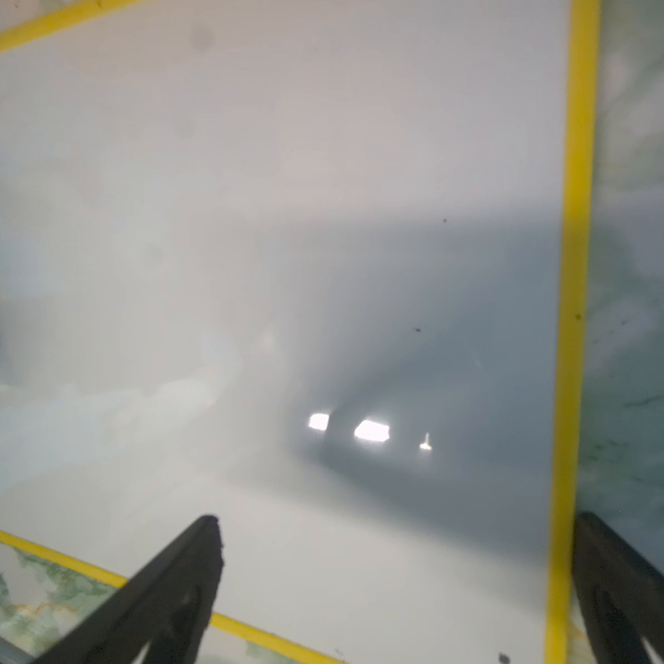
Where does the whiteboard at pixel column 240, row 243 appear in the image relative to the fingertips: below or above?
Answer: The whiteboard at pixel column 240, row 243 appears above the fingertips in the image.
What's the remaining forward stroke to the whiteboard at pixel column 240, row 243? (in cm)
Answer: The whiteboard at pixel column 240, row 243: 5.4 cm.
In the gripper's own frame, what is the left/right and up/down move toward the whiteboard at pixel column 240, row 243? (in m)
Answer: Move the gripper 0.045 m left and 0.057 m up.
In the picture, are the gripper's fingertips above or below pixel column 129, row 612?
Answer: In the picture, the gripper's fingertips are above pixel column 129, row 612.
